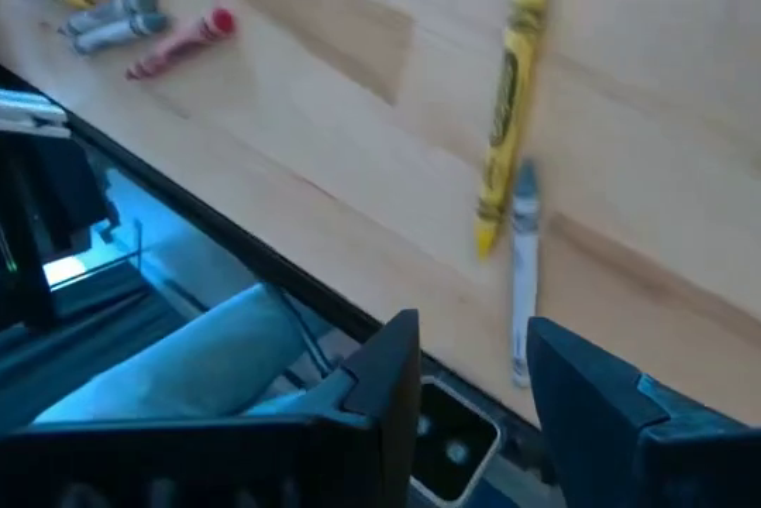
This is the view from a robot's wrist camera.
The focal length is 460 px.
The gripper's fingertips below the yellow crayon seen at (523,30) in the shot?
yes
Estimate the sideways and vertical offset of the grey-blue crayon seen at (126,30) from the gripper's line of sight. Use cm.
16.9 left, 8.1 up
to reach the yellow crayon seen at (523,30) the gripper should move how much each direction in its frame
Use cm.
1.3 right, 7.0 up, 5.2 forward
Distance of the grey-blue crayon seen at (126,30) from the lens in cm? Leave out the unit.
22.5
